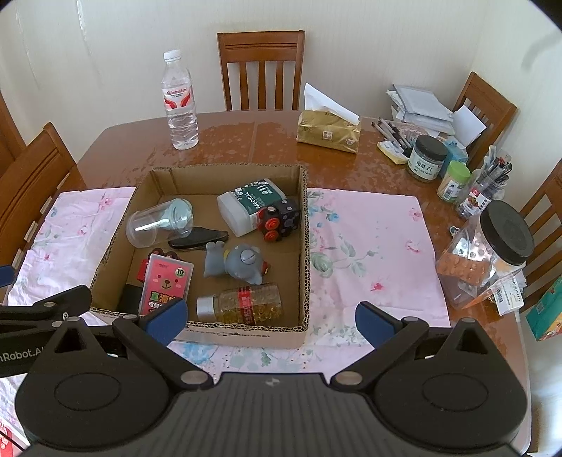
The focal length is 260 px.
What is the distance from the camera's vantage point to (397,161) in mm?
494

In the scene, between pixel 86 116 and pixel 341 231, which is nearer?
pixel 341 231

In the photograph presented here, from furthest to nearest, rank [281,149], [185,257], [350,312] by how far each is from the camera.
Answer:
[281,149], [185,257], [350,312]

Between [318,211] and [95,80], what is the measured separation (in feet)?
4.810

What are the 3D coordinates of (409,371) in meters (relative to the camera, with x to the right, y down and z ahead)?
(0.035, 0.033, 0.055)

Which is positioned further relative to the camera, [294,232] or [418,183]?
[418,183]

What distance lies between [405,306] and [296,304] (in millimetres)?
155

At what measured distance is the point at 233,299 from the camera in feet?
0.889

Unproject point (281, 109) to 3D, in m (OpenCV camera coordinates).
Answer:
(0.048, -0.642, 1.158)

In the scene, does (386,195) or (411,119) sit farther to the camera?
(411,119)

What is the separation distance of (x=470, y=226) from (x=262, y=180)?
319 millimetres

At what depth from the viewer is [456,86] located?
98.0cm

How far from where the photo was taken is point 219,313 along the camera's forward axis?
0.870ft

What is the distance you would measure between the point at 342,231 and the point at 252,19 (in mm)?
1081

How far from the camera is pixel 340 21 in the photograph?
83.1 centimetres

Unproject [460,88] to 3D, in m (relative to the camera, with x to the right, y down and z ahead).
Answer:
(1.058, -0.858, 0.988)

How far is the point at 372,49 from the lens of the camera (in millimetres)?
923

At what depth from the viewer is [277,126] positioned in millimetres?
576

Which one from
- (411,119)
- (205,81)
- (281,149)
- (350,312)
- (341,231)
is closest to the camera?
(350,312)

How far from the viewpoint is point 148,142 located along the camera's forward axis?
0.559 metres

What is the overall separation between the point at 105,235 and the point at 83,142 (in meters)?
1.490

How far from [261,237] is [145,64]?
1239mm

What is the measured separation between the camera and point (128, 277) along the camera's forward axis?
0.330 metres
